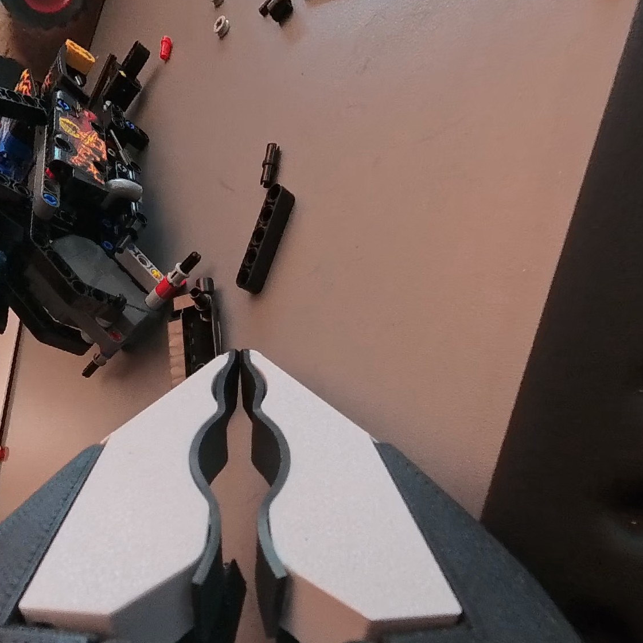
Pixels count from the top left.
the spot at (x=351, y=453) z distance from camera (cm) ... 9
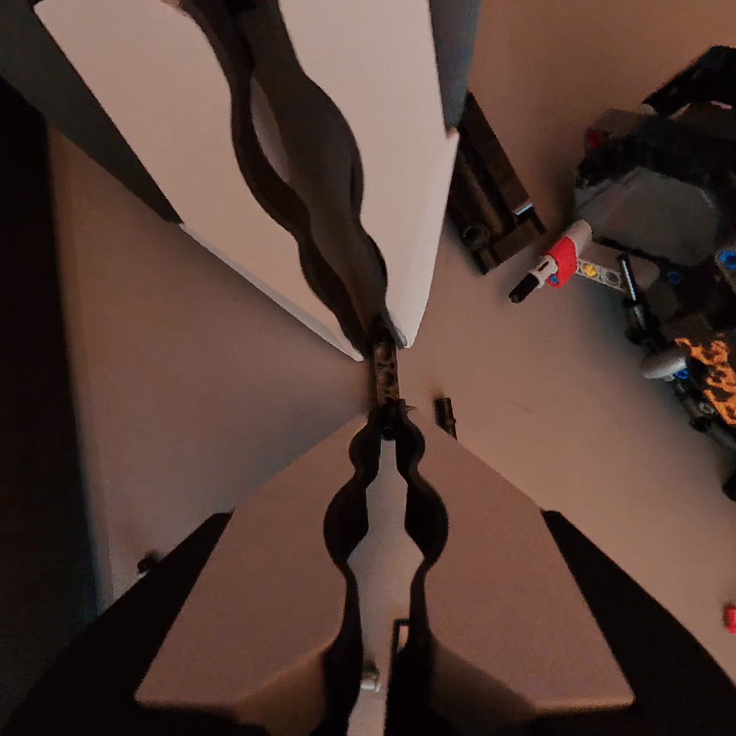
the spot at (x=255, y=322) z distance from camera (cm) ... 17
